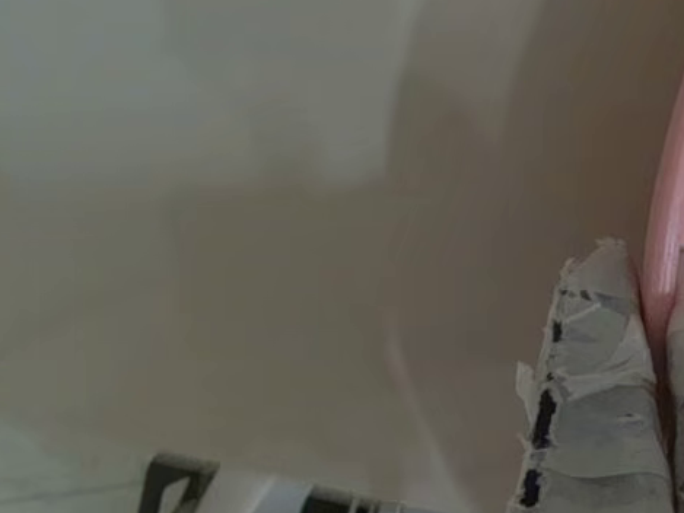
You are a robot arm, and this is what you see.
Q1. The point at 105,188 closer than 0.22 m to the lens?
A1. Yes

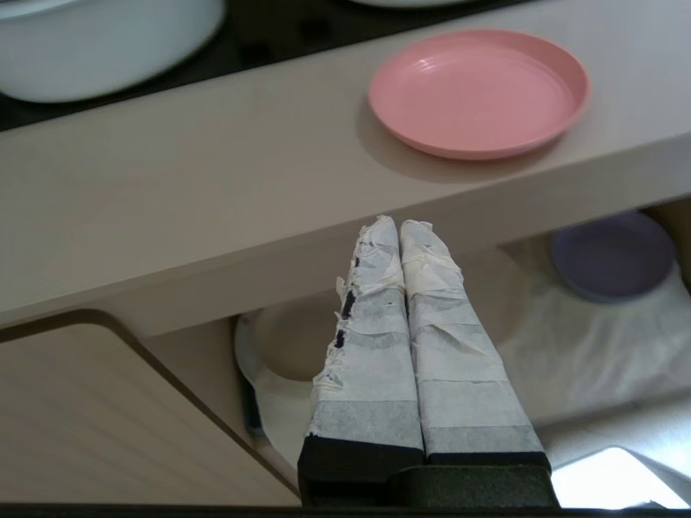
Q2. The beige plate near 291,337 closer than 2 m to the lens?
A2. Yes

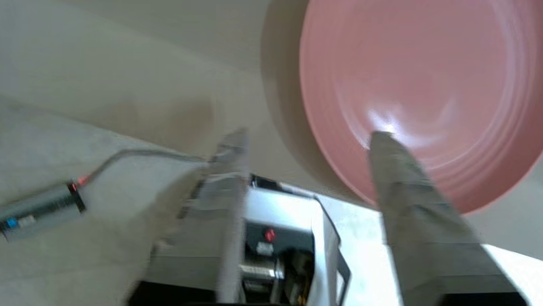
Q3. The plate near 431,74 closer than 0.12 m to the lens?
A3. No

